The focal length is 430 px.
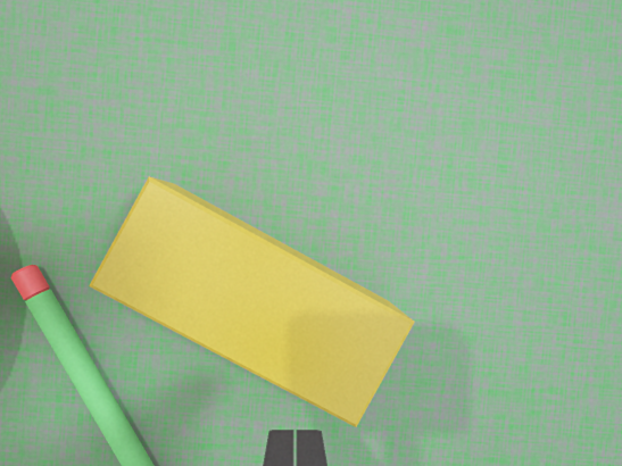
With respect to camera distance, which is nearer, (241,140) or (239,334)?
(239,334)

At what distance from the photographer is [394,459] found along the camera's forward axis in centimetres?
19.6

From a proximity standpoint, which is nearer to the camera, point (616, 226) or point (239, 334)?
point (239, 334)

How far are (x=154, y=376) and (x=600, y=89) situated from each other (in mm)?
231

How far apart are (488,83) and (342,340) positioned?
5.03 inches

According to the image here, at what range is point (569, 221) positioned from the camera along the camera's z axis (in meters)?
0.197

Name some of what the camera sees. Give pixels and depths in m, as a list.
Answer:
- pen (89, 383): 0.174 m
- block (253, 300): 0.148 m

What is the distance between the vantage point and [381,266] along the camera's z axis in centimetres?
19.1

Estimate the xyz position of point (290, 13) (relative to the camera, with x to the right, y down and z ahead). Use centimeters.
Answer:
(-0.9, -9.3, 18.3)

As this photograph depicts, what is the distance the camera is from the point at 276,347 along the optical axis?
15.0 centimetres

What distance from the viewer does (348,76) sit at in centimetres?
18.6

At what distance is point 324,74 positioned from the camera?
0.185 metres

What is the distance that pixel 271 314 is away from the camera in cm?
14.9

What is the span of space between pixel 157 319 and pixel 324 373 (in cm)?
6.0

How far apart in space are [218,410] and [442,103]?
0.165 meters

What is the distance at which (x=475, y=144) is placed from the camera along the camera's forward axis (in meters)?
0.192

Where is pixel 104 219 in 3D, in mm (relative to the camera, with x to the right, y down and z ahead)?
(-88, -6, 181)
